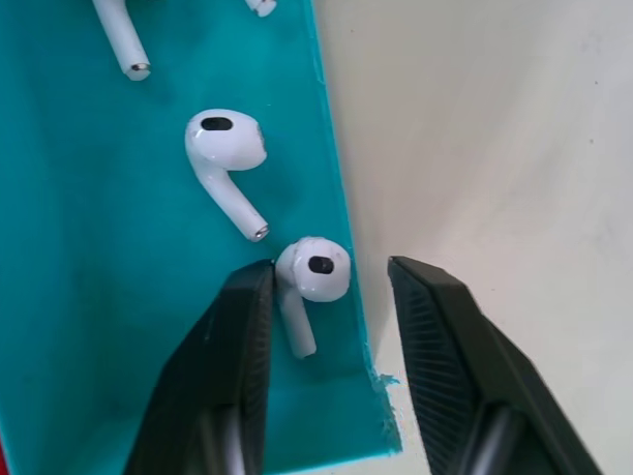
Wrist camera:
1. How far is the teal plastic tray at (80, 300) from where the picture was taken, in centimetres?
approx. 9.4 cm
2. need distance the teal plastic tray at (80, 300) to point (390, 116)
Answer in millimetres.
approx. 89 mm
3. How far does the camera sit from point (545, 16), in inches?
approx. 4.3 in
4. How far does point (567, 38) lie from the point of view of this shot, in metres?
approx. 0.110 m
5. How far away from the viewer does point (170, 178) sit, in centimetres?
approx. 9.8 cm
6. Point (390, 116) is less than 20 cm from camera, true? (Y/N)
Y
